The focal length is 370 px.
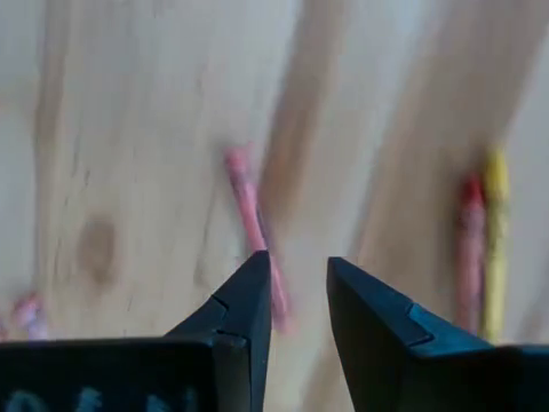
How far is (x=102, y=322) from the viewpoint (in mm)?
175

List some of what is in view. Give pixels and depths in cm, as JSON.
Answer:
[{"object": "pink crayon", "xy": [243, 200], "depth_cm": 15.4}]

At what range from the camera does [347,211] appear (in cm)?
15.1

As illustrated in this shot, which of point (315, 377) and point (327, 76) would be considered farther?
point (315, 377)

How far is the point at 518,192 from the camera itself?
0.470 ft

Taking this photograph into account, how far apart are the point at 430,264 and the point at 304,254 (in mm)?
52

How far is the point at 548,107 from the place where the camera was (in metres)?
0.135

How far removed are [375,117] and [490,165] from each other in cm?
4.6

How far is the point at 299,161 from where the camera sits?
148 mm

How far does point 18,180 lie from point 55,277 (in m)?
0.047

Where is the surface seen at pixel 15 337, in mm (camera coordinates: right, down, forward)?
(-129, 65, 182)

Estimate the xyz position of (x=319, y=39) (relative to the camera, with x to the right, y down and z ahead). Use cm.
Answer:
(1.7, -6.1, 13.7)

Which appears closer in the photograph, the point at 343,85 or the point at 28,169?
the point at 343,85

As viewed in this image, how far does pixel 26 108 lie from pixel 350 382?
16.1cm

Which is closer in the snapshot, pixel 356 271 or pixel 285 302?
pixel 356 271

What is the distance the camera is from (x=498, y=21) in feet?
0.426

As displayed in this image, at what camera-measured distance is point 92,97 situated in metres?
0.150

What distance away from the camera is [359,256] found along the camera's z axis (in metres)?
0.155
